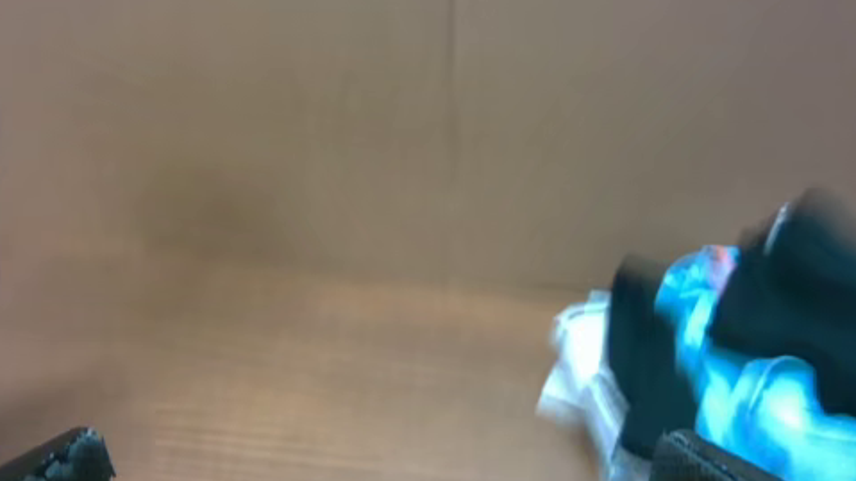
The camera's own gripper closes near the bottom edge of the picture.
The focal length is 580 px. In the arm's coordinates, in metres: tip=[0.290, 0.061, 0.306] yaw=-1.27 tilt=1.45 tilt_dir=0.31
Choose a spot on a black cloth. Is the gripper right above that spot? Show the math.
Black cloth: pixel (653, 383)
Where the gripper would land: below the picture
Gap right in the picture ≈ 0.171 m
Gap up in the picture ≈ 0.218 m
Picture right, in the arm's axes = (cos(yaw), sin(yaw)) = (cos(-1.27), sin(-1.27)) = (0.296, -0.955)
Picture up, in the arm's axes = (-sin(yaw), cos(yaw)) = (0.955, 0.296)
Move = gap right * picture right + gap up * picture up = 0.171 * (0.296, -0.955) + 0.218 * (0.955, 0.296) = (0.259, -0.099) m
New position = tip + move = (0.290, 0.061) + (0.259, -0.099) = (0.549, -0.038) m
Distance to move = sqrt(0.259^2 + (-0.099)^2) = 0.277 m
Lined up (within 0.02 m)? 0.277 >= 0.02, so no
